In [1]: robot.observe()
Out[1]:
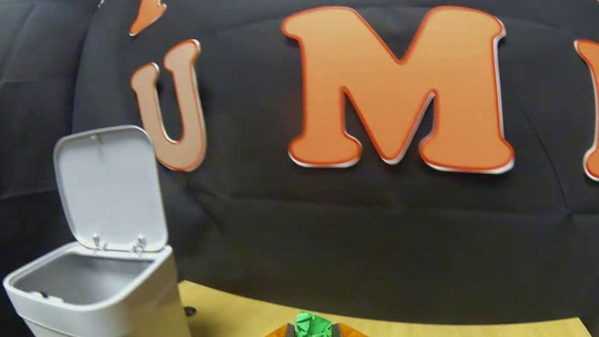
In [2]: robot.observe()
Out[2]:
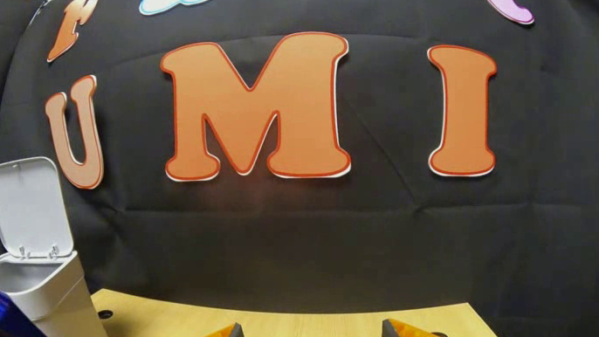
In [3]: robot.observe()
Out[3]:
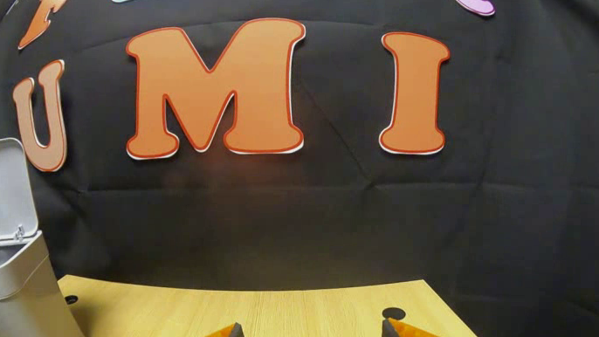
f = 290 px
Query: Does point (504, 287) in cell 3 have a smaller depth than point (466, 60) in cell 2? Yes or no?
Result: No
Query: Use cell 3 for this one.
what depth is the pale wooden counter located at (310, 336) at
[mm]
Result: ~448 mm
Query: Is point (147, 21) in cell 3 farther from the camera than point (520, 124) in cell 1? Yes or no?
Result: Yes
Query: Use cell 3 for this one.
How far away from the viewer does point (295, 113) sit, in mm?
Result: ~517 mm
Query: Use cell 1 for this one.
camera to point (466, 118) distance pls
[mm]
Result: ~360 mm
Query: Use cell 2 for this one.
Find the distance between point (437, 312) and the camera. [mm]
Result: ~537 mm
